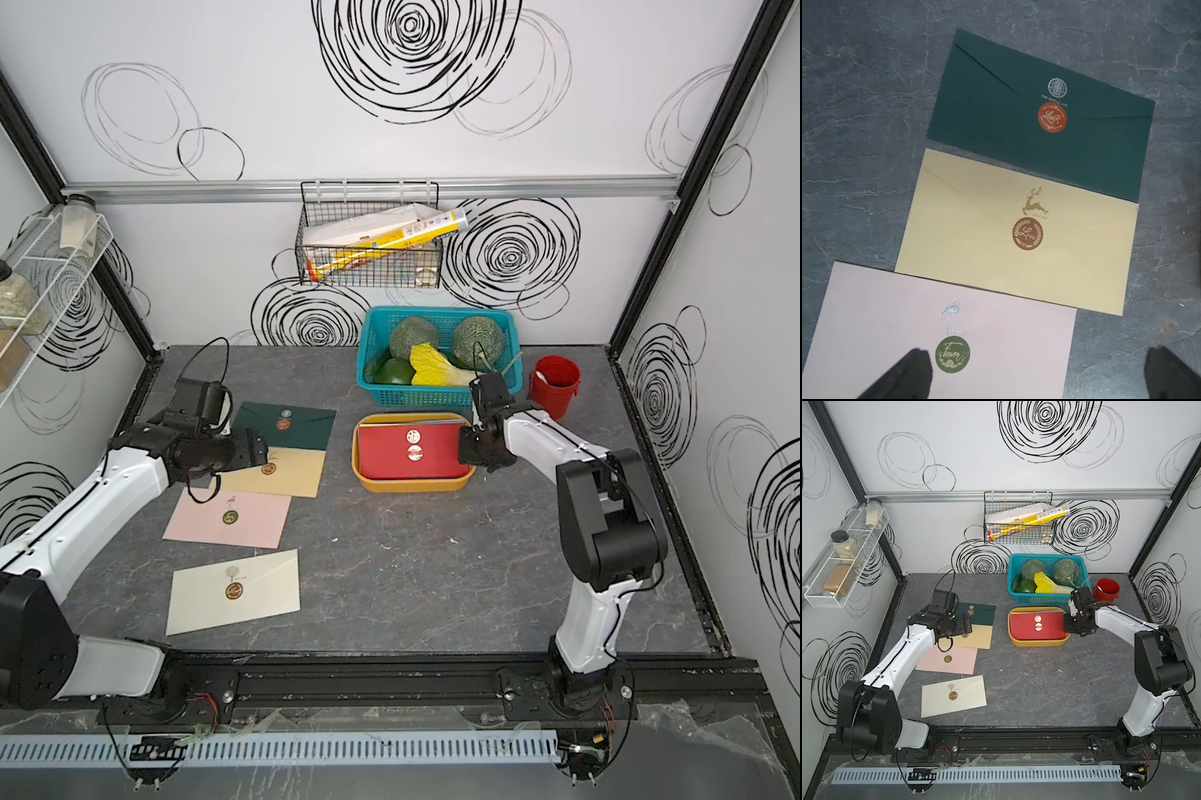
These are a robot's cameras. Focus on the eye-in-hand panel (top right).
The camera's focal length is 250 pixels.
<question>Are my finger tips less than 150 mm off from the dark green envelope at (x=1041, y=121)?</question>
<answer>Nope</answer>
